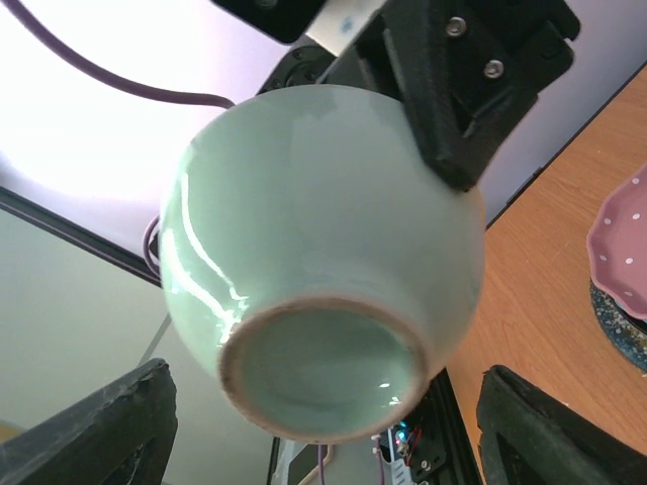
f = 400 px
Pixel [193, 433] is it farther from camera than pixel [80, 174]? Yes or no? yes
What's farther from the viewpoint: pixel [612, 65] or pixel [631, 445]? pixel [612, 65]
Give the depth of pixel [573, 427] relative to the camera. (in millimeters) roughly 61 mm
